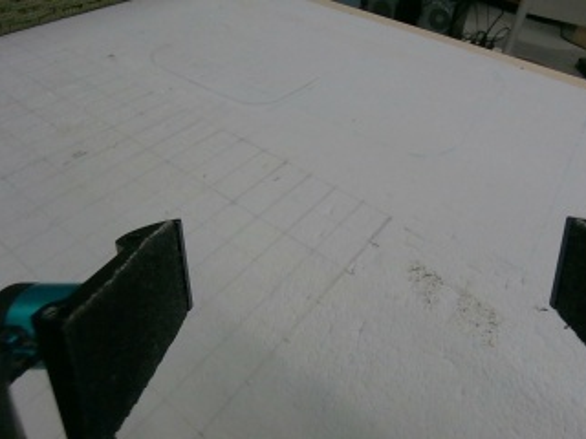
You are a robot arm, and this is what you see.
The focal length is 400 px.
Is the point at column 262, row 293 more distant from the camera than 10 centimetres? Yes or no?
Yes

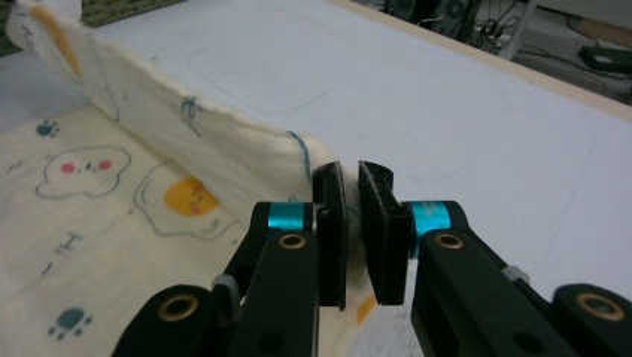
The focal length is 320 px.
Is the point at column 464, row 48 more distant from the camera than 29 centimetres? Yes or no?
Yes

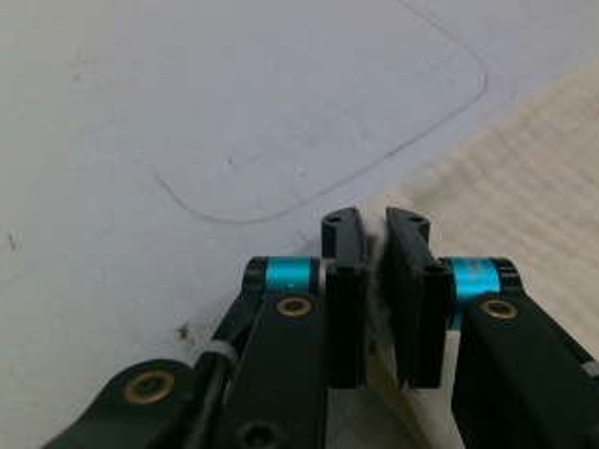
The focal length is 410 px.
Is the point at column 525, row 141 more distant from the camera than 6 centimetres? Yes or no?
Yes

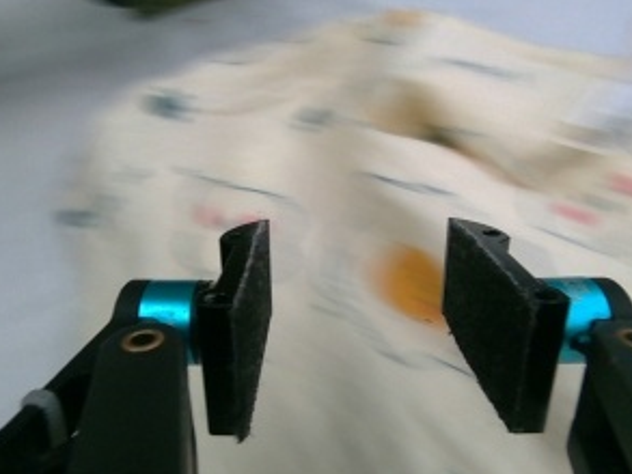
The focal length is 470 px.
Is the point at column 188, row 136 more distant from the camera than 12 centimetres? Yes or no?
Yes

